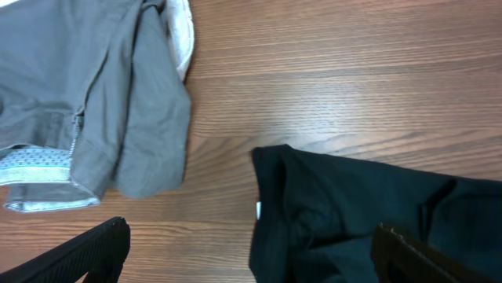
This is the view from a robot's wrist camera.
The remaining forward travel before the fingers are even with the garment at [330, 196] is 8 inches.
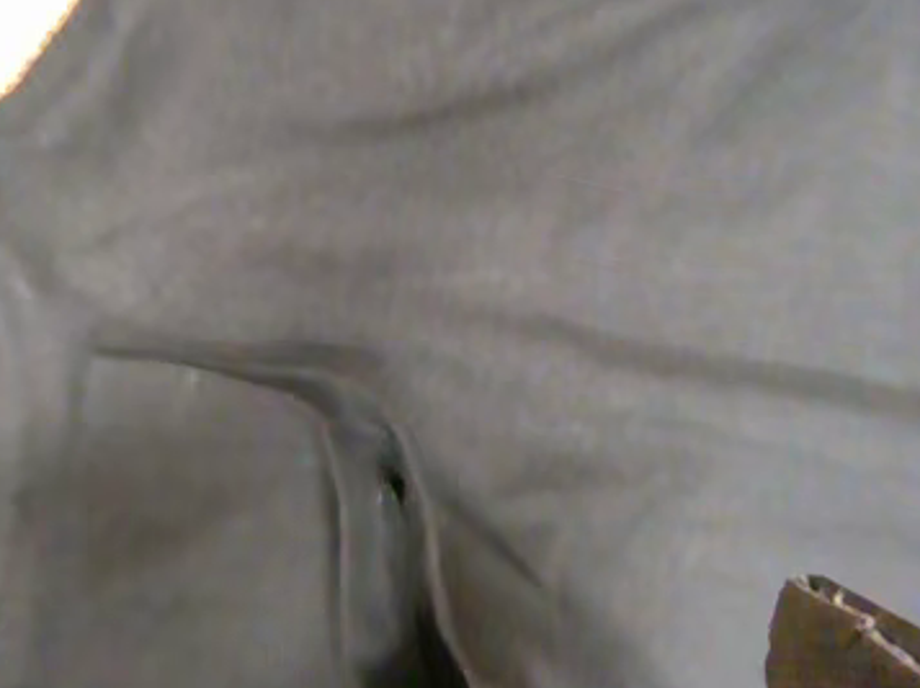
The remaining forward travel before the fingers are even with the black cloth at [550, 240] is 6 inches.
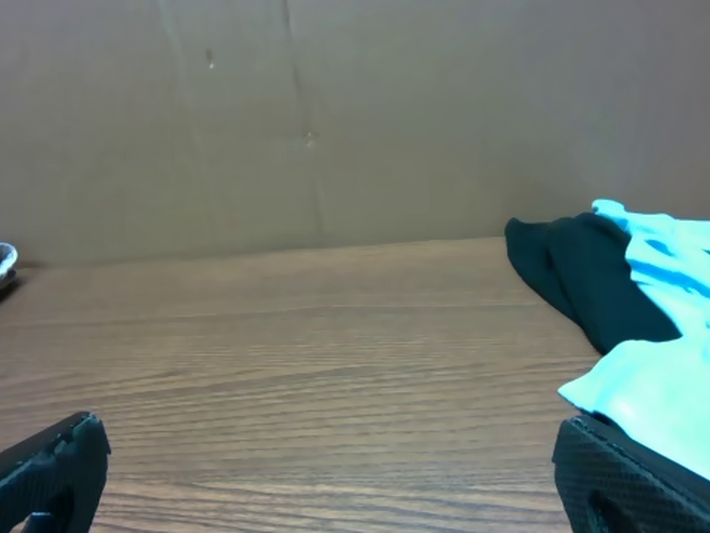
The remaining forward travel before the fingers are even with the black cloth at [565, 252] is 14 inches.
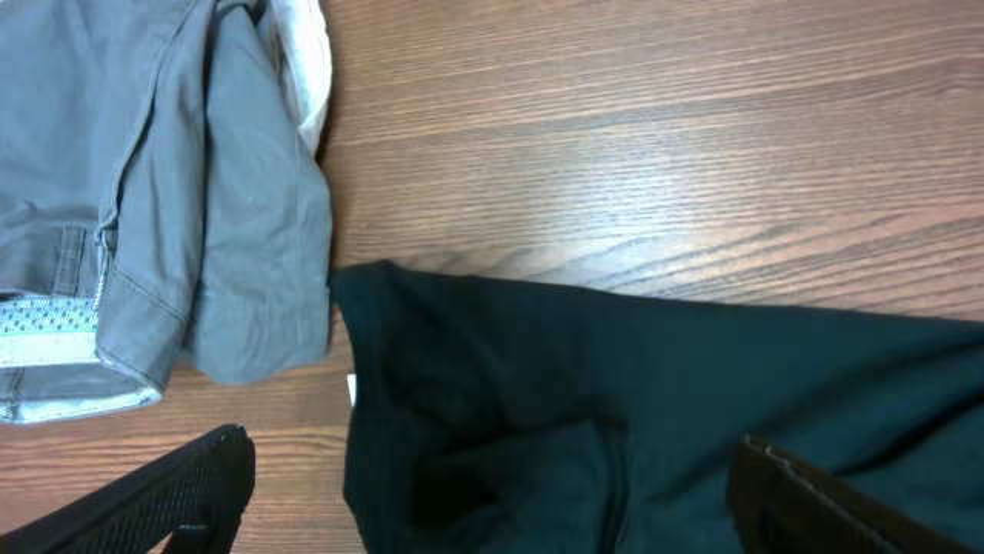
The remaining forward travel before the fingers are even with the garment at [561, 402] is 8 inches.
